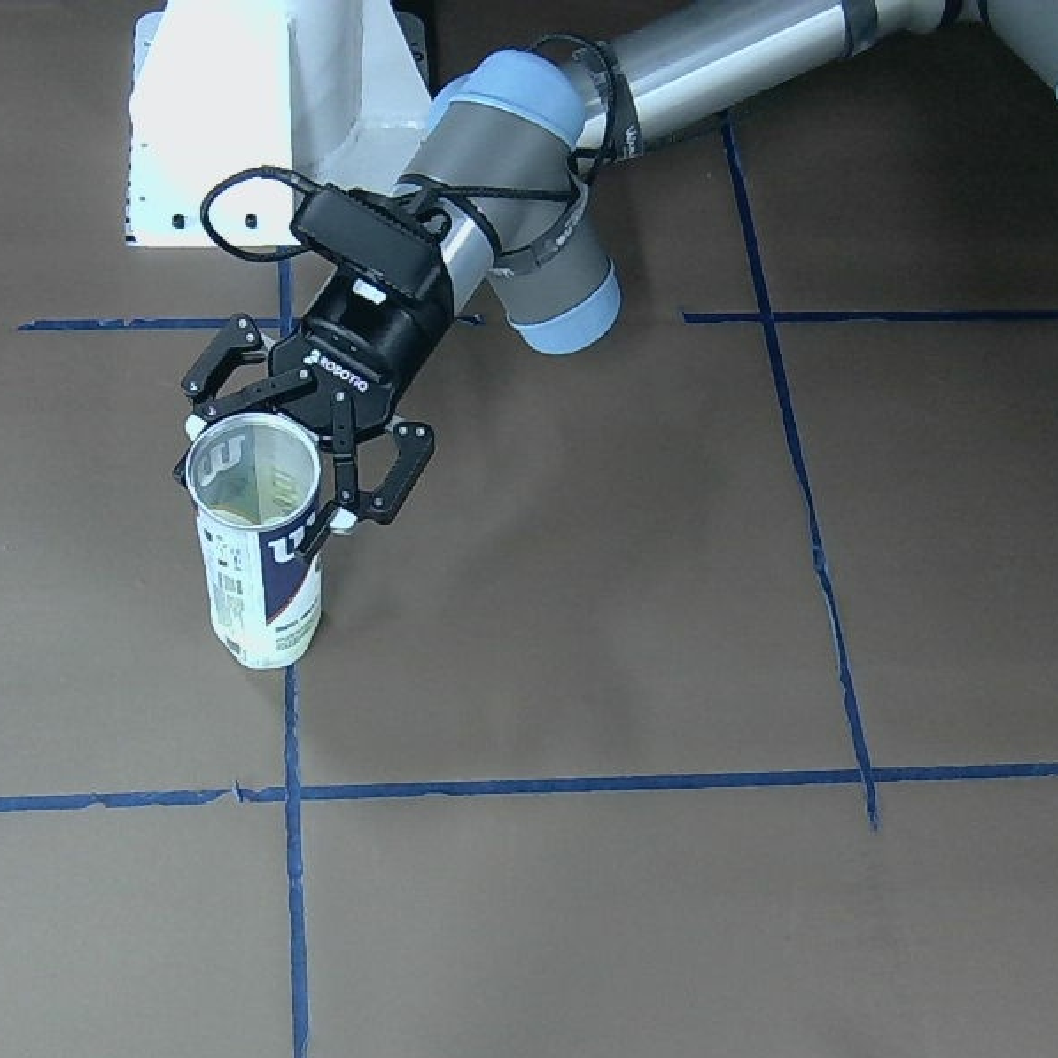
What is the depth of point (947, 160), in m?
1.108
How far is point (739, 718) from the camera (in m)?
0.876
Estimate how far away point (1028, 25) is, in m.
0.780
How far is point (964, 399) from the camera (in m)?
0.997
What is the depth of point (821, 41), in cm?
84.2
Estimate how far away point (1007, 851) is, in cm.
84.0
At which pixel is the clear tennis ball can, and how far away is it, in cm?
(254, 477), 76.4 cm
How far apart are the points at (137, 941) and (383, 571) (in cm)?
31.6
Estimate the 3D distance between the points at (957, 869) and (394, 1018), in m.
0.399
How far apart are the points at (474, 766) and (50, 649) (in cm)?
31.1
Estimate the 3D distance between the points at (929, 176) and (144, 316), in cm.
70.3
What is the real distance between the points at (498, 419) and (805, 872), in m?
0.409
